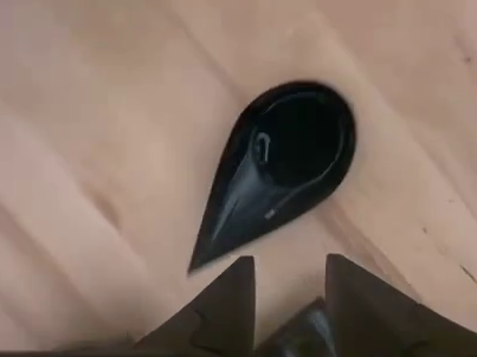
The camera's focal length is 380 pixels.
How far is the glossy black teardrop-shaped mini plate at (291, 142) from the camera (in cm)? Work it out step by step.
Actual size ≈ 4.7 cm
Opposite edges: (220, 163), (319, 203)
Size in the image = √((319 - 220)² + (203 - 163)²) = 107 px
Distance = focal length · actual size / size in the image = 380 · 4.7 / 107 = 16.7 cm
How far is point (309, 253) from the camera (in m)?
0.183
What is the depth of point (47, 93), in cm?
18.4
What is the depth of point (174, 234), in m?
0.191
